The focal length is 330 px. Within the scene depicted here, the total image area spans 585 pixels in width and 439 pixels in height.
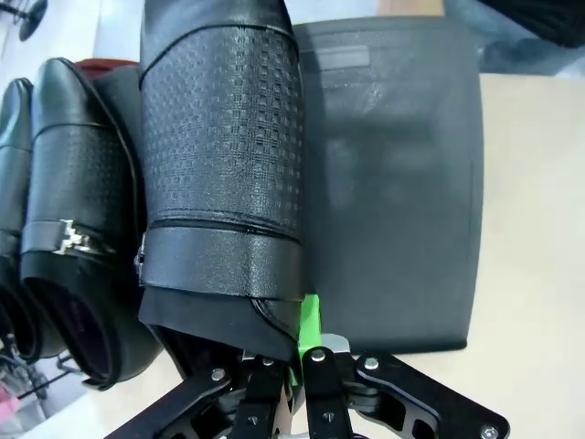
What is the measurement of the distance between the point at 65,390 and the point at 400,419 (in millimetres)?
2423

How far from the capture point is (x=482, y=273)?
289mm

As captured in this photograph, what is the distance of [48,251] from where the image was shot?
0.588ft

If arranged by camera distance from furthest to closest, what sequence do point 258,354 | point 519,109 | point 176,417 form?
point 519,109
point 258,354
point 176,417

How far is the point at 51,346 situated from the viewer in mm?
234

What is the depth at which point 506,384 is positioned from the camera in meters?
0.289

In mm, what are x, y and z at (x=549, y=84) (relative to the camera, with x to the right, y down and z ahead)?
(273, -150, 255)

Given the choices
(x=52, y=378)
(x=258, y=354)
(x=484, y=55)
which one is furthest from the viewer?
(x=52, y=378)

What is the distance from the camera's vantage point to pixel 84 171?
20.2 cm

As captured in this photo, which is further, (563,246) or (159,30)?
(563,246)

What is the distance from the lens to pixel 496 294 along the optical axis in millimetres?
287

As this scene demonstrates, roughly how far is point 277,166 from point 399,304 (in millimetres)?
167

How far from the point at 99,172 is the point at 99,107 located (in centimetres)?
5.3

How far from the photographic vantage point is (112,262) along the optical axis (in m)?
0.208

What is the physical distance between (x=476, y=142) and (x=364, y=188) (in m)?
0.083

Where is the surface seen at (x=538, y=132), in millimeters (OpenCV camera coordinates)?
(250, -95, 264)

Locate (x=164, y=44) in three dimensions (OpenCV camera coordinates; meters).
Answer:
(-0.056, -0.079, 0.123)

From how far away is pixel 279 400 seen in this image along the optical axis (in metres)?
0.091

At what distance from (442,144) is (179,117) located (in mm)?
160

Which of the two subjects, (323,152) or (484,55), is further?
(484,55)

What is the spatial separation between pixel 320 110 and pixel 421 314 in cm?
16.7

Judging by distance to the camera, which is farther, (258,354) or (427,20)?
(427,20)

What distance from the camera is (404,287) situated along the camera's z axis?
0.234 meters
